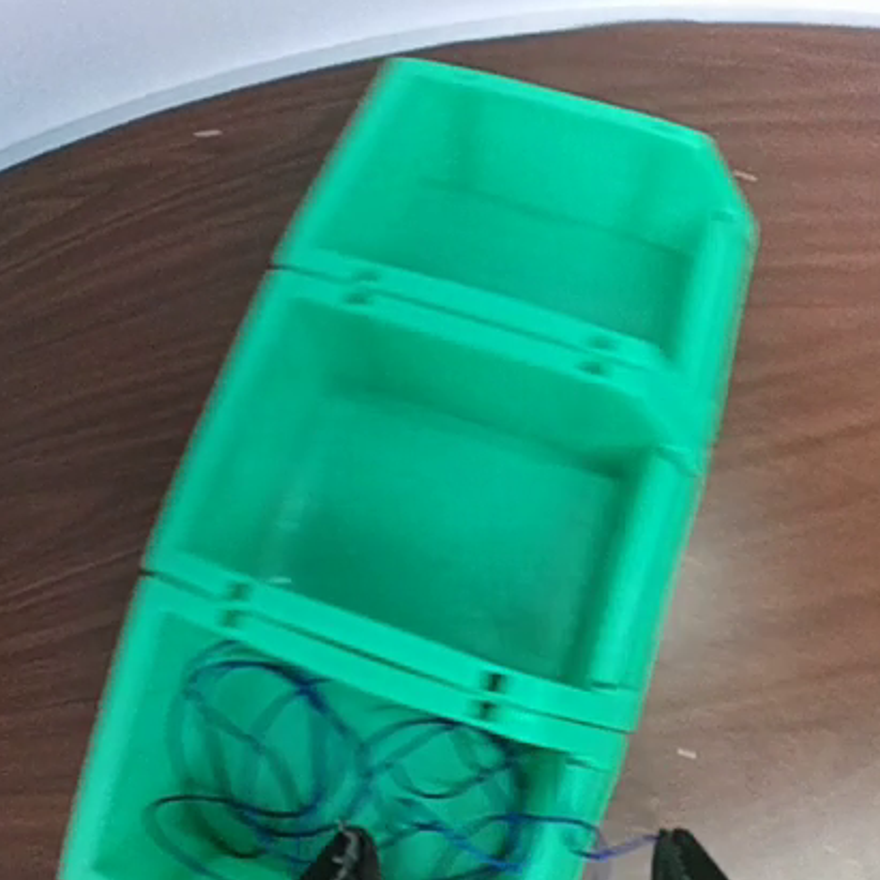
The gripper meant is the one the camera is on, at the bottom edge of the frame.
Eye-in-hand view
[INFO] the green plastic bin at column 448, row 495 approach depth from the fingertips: 22.3 centimeters.
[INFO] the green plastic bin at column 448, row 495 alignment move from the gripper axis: 2.9 centimeters to the left, 4.5 centimeters down.
